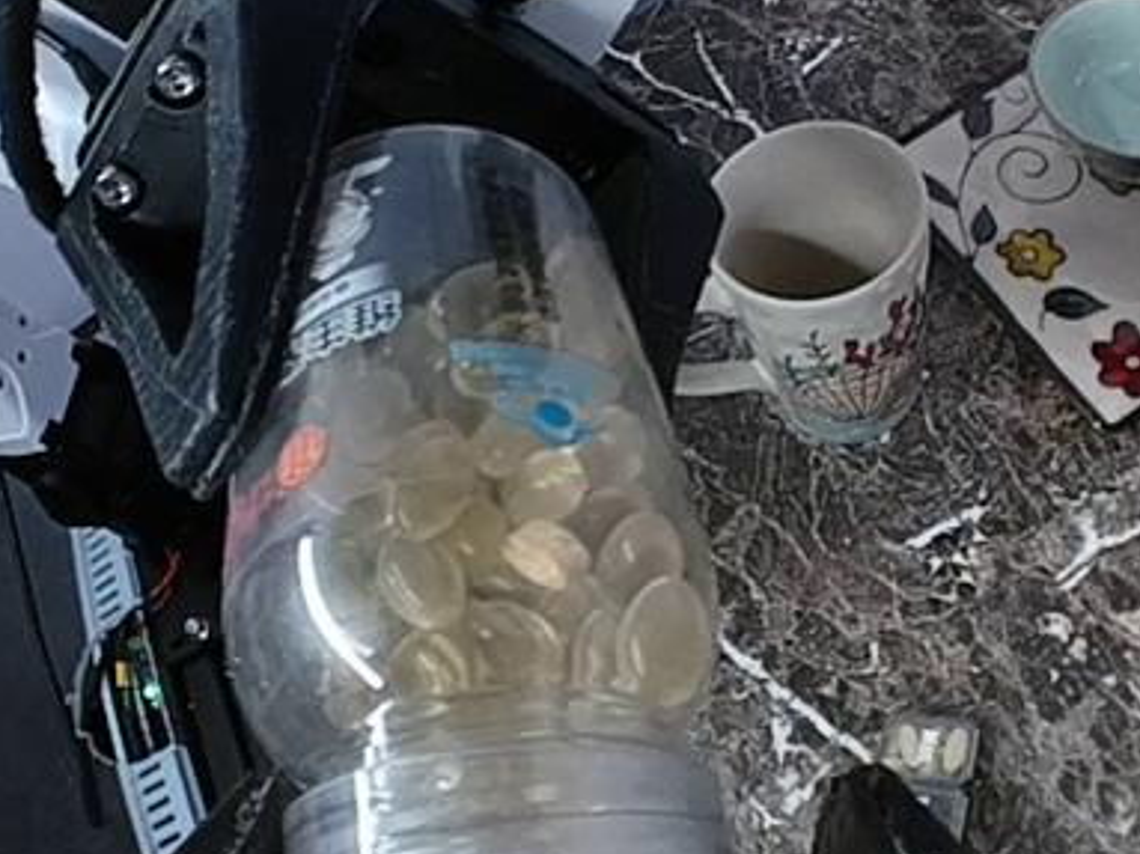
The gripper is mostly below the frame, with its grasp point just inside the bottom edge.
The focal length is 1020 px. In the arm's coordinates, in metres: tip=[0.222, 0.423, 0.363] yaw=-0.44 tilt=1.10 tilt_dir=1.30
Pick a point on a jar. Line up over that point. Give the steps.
Jar: pixel (468, 590)
Going straight down, the gripper lands at: (567, 819)
Error right in the image ≈ 0.002 m
Error up in the image ≈ 0.015 m
Image right, in the arm's axes = (cos(yaw), sin(yaw)) = (cos(-0.44), sin(-0.44)) = (0.905, -0.426)
Image up, in the arm's axes = (-sin(yaw), cos(yaw)) = (0.426, 0.905)
Move = error right · image right + error up · image up = 0.002 · (0.905, -0.426) + 0.015 · (0.426, 0.905) = (0.008, 0.013) m
Goal = tip + move = (0.222, 0.423) + (0.008, 0.013) = (0.230, 0.436) m
Distance to move = √(0.008² + 0.013²) = 0.015 m
Lined up already (within 0.02 m)? 0.015 < 0.02, so yes
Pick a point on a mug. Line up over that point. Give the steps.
Mug: pixel (852, 382)
Going straight down, the gripper lands at: (567, 819)
Error right in the image ≈ 0.034 m
Error up in the image ≈ 0.206 m
Image right, in the arm's axes = (cos(yaw), sin(yaw)) = (cos(-0.44), sin(-0.44)) = (0.905, -0.426)
Image up, in the arm's axes = (-sin(yaw), cos(yaw)) = (0.426, 0.905)
Move = error right · image right + error up · image up = 0.034 · (0.905, -0.426) + 0.206 · (0.426, 0.905) = (0.119, 0.172) m
Goal = tip + move = (0.222, 0.423) + (0.119, 0.172) = (0.341, 0.595) m
Distance to move = √(0.119² + 0.172²) = 0.209 m
Lined up already (within 0.02 m)? 0.209 ≥ 0.02, so no
